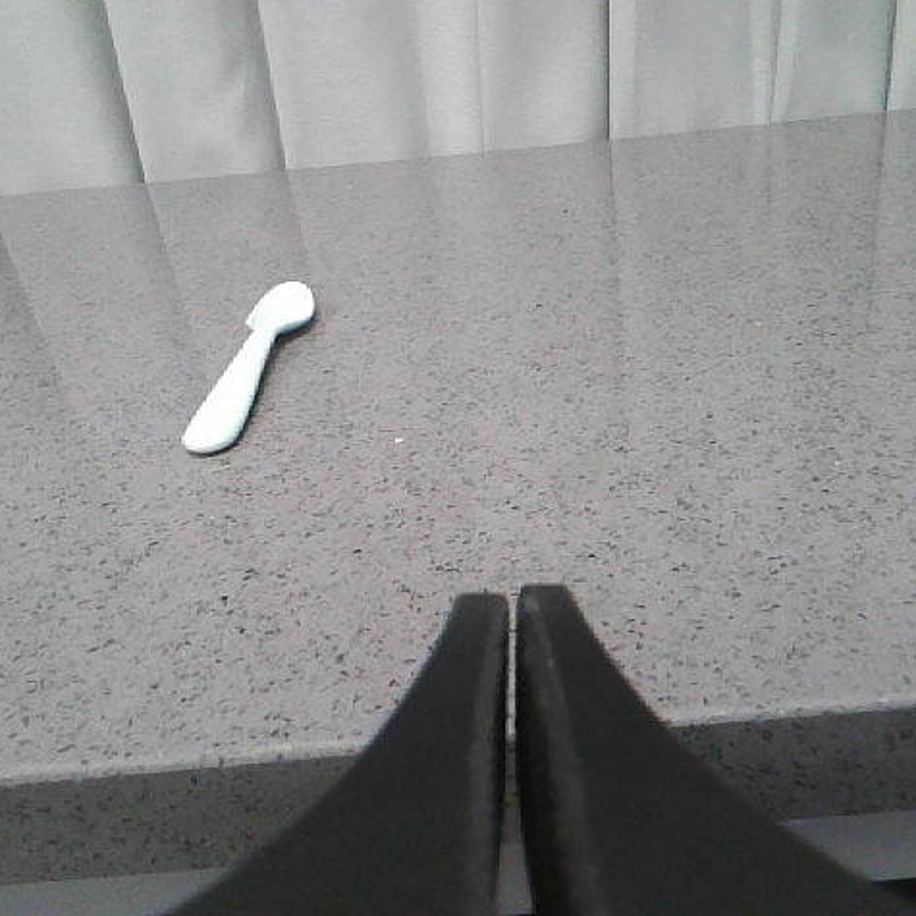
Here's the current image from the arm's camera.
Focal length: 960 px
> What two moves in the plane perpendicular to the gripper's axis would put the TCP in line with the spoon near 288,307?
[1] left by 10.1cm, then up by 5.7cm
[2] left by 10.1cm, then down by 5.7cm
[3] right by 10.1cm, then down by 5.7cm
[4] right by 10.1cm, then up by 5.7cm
[2]
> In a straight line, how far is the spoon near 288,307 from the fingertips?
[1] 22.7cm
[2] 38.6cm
[2]
